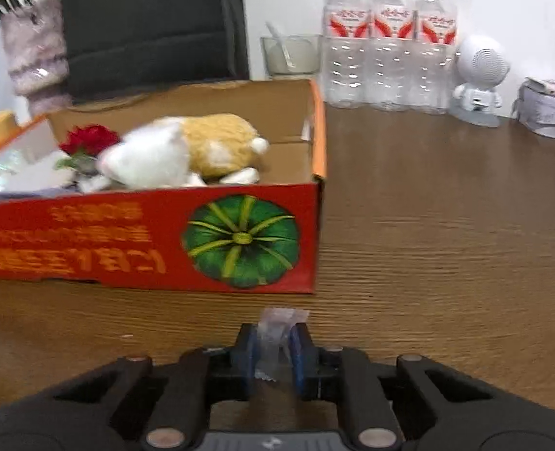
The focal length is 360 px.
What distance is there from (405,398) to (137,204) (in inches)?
5.75

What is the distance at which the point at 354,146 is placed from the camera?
1.254 feet

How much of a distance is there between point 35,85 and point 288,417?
1.884 feet

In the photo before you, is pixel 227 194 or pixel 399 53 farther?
pixel 399 53

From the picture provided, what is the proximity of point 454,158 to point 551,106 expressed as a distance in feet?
0.84

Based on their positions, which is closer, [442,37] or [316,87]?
[316,87]

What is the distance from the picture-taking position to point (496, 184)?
30.6 centimetres

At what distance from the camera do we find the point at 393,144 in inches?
15.19

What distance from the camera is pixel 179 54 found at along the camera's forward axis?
418 millimetres

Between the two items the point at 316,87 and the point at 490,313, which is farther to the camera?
the point at 316,87

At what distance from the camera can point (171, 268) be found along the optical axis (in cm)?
19.5

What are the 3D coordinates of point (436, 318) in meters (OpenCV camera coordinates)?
(0.088, 0.050, 0.180)

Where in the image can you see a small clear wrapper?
[278, 329]

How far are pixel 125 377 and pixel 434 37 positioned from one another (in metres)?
0.52

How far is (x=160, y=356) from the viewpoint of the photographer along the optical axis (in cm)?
16.9

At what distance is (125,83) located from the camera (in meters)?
0.45

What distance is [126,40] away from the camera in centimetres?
41.4

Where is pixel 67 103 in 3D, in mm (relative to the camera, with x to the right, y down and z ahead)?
(-346, -207, 501)
